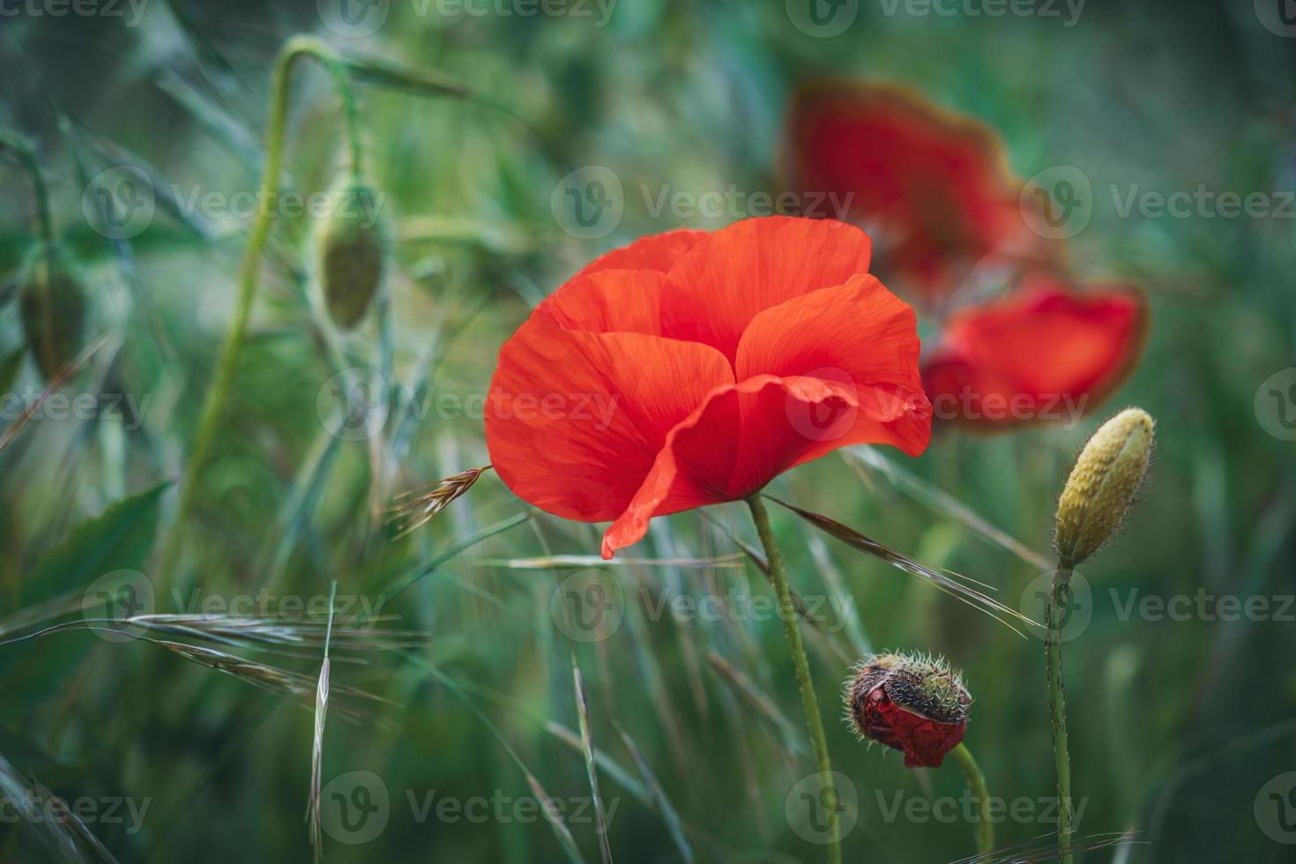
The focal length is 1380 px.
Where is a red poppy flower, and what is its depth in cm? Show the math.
Location: (703, 372)
Endpoints: (486, 438), (910, 309)
Span in pixels = √((910 - 486)² + (438 - 309)²) = 443 px
True span ≈ 5.6 cm
Distance = focal length · true span / span in pixels = 1380 · 5.6 / 443 = 17.4 cm
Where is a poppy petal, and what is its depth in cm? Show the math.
Location: (756, 447)
Endpoints: (603, 535), (919, 395)
Span in pixels = √((919 - 603)² + (535 - 395)²) = 346 px
True span ≈ 4.4 cm
Distance = focal length · true span / span in pixels = 1380 · 4.4 / 346 = 17.5 cm
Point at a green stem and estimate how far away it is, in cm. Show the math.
Location: (254, 265)
Endpoints: (161, 580), (320, 44)
Span in pixels = √((320 - 161)² + (580 - 44)²) = 559 px
True span ≈ 9.9 cm
Distance = focal length · true span / span in pixels = 1380 · 9.9 / 559 = 24.4 cm
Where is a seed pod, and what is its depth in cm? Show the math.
Location: (1103, 485)
Endpoints: (1063, 565), (1141, 408)
Span in pixels = √((1141 - 1063)² + (565 - 408)²) = 175 px
True span ≈ 2.1 cm
Distance = focal length · true span / span in pixels = 1380 · 2.1 / 175 = 16.6 cm
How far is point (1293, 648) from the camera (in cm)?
34.0
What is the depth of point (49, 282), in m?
0.256
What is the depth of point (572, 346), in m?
0.171
